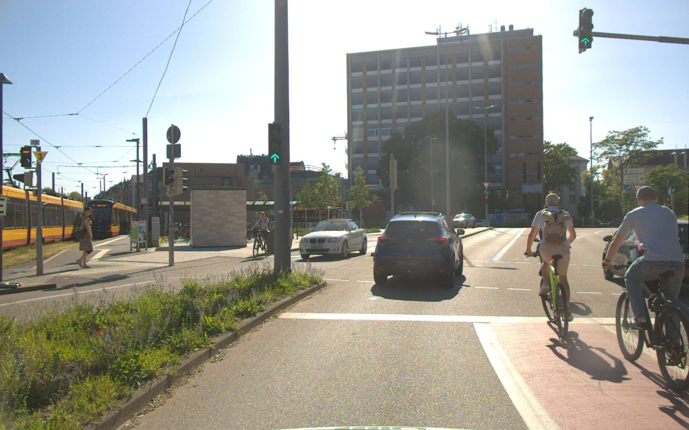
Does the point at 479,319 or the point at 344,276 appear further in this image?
the point at 344,276

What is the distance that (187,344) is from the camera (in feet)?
20.2

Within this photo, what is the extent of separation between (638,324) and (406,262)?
669 cm

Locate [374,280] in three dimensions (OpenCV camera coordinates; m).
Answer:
(0.52, 1.43, 12.67)

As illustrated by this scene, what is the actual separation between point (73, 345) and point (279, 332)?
8.78 ft

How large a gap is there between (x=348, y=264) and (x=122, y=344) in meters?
12.5

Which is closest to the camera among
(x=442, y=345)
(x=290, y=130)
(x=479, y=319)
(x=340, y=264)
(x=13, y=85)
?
(x=442, y=345)

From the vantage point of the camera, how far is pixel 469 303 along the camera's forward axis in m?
10.3

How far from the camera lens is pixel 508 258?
2041 centimetres

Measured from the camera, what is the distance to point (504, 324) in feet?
27.9

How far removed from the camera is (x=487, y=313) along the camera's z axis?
30.6ft

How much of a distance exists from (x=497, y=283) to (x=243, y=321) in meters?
7.40

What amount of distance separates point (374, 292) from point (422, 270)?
1.17 meters

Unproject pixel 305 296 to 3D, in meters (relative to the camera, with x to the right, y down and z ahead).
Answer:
(-0.82, 1.52, 10.76)

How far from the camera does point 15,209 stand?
13.1m

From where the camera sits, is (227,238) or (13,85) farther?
(227,238)

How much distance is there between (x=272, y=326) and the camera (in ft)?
26.3

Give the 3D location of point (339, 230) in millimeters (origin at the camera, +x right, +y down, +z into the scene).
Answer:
(-410, 686, 21748)

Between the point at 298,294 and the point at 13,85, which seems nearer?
the point at 298,294

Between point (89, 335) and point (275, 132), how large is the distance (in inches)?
251

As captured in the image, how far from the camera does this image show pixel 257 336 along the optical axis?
727cm

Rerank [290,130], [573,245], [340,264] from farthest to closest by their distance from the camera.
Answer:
[340,264], [290,130], [573,245]

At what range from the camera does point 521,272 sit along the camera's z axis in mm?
15806
